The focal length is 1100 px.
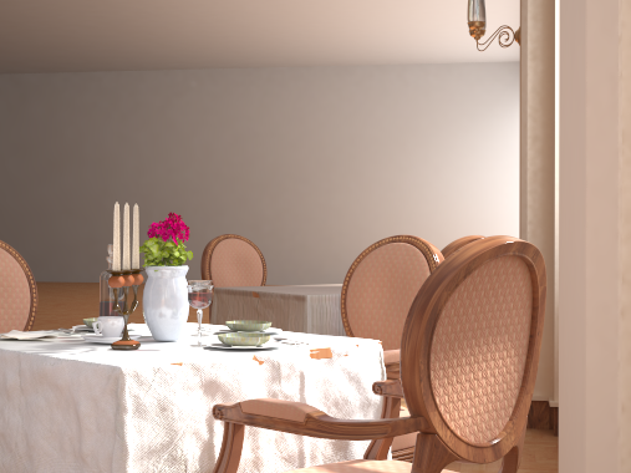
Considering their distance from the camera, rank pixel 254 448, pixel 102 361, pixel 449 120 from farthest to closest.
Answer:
pixel 449 120
pixel 254 448
pixel 102 361

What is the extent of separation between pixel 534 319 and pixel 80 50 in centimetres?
1717

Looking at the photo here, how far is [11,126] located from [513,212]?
963 cm

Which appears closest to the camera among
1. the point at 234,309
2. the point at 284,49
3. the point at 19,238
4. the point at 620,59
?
the point at 620,59

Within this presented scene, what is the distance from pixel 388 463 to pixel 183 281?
629 mm

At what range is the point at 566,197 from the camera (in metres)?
1.42

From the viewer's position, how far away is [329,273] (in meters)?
20.1

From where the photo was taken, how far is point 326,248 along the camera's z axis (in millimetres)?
20107

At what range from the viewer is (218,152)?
67.1ft

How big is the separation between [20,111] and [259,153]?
189 inches

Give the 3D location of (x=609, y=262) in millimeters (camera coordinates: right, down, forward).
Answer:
(284, 25, 1073)

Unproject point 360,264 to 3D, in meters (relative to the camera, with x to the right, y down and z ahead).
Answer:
(0.14, 0.09, 3.38)

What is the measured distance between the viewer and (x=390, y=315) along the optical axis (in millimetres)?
3271

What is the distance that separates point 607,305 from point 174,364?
49.8 inches

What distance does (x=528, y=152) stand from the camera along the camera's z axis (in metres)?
5.35

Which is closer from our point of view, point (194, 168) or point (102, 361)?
point (102, 361)

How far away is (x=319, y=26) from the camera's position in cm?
1629

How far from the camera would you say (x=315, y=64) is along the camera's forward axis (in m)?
19.9

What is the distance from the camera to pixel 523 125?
5371 mm

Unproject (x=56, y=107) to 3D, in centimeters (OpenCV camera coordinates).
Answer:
(-495, -246, 2099)

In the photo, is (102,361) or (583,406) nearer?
(583,406)

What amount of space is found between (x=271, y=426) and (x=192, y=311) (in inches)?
442

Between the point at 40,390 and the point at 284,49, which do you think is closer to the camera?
the point at 40,390
